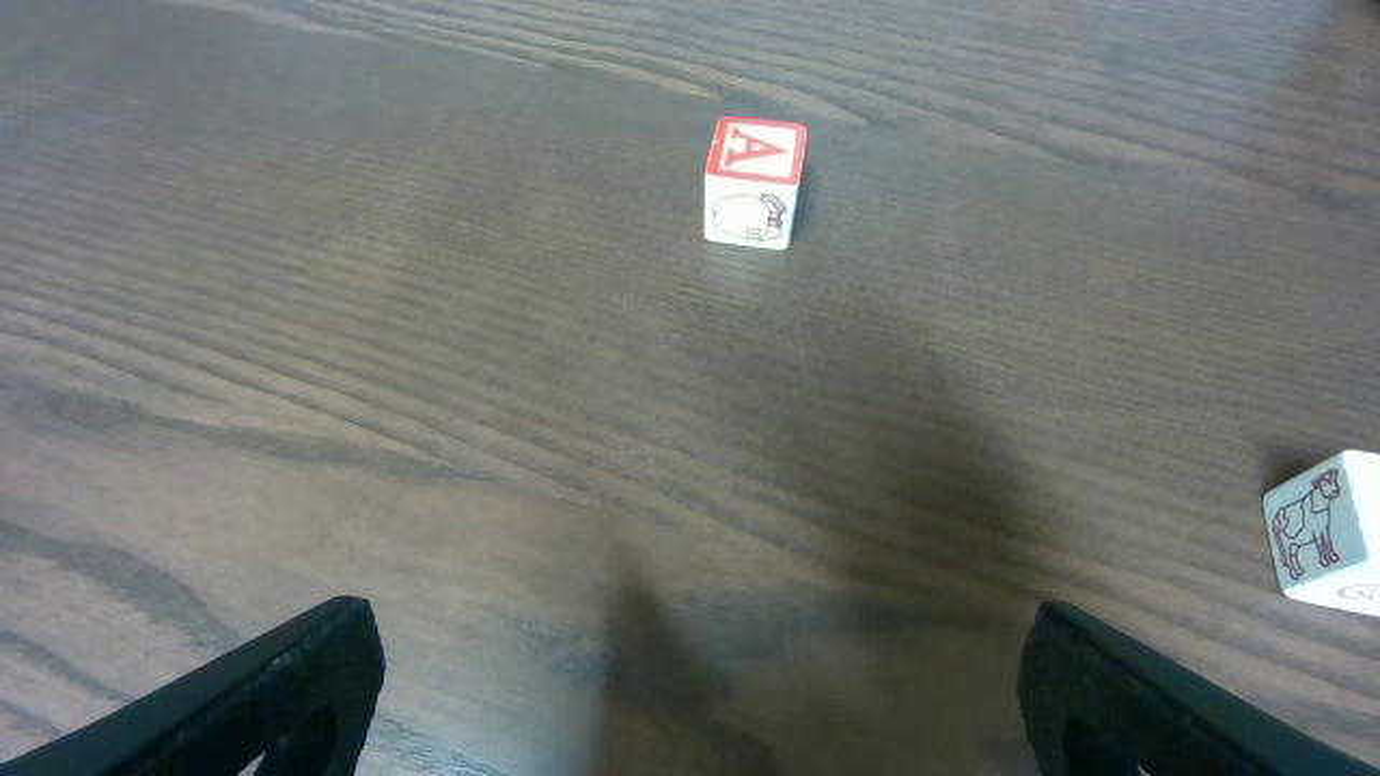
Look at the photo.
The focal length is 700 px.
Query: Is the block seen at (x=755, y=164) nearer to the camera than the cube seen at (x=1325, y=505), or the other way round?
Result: The cube.
